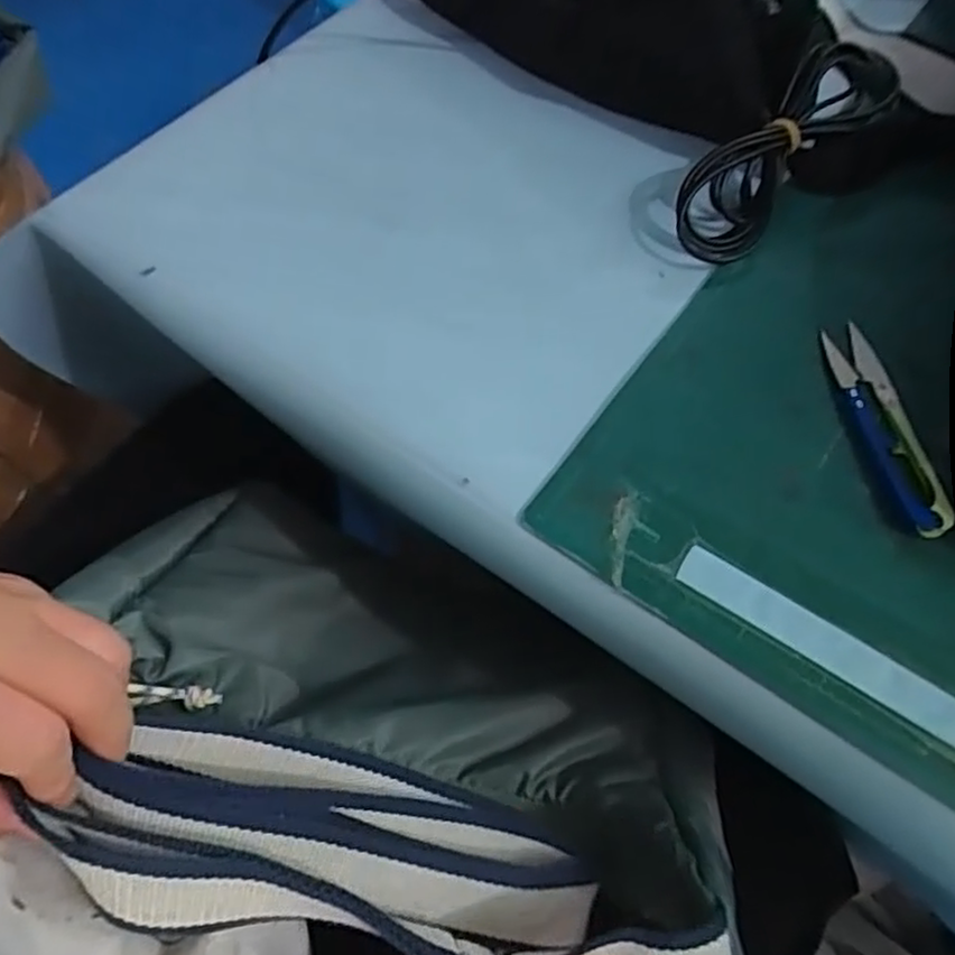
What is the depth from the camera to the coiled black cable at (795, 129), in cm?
41.4
